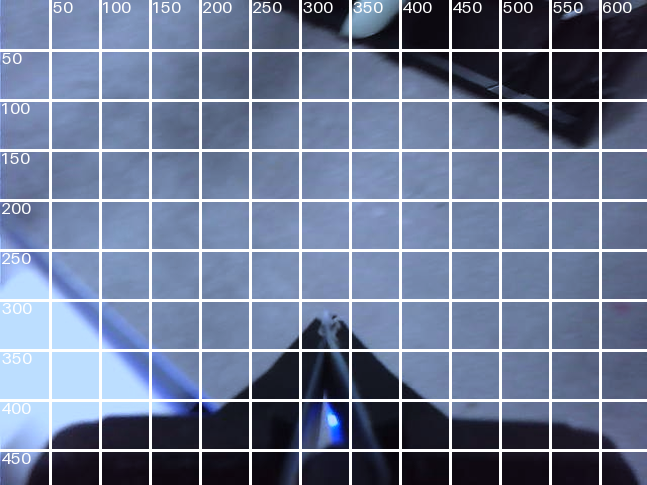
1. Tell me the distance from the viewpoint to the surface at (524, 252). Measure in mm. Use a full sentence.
The depth at the surface at (524, 252) is 374 mm.
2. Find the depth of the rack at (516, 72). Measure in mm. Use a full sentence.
Judging by eye, the rack at (516, 72) is 398 mm from the camera.
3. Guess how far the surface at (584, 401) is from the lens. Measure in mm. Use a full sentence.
The surface at (584, 401) is at a depth of 333 mm.
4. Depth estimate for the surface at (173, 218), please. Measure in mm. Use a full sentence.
The surface at (173, 218) has a depth from the camera of 462 mm.
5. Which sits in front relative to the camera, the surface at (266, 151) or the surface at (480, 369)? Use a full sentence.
Of the surface at (266, 151) and the surface at (480, 369), the camera is closer to the surface at (480, 369).
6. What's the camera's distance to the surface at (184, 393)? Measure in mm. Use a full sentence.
The depth at the surface at (184, 393) is 409 mm.
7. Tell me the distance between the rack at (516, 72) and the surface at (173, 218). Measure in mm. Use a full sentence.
Taking depth into account, the rack at (516, 72) and the surface at (173, 218) are 349 mm apart.
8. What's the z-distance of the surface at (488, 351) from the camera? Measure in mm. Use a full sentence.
The surface at (488, 351) lies at roughly 358 mm from the camera.
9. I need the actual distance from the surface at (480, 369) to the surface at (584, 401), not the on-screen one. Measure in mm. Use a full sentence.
The straight-line distance between the surface at (480, 369) and the surface at (584, 401) is 74 mm.
